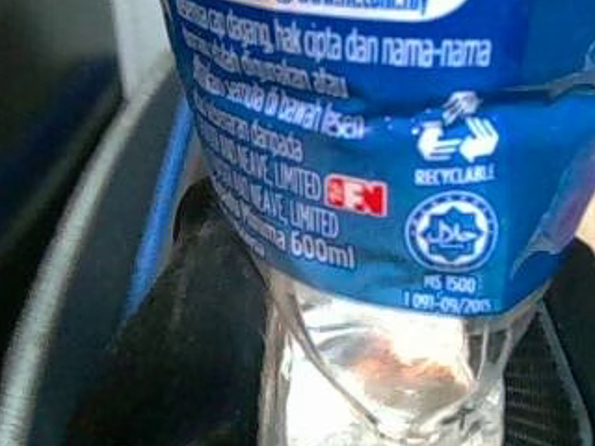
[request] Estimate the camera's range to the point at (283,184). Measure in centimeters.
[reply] Somewhere near 6.4 cm.
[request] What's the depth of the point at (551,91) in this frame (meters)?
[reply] 0.056 m from the camera.
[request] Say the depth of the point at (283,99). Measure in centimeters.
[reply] I'd say 6.0 cm.
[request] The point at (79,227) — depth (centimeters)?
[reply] About 38.9 cm.
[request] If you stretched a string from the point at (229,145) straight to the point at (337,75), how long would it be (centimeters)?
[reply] roughly 1.4 cm
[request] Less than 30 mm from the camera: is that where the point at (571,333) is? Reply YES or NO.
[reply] NO.
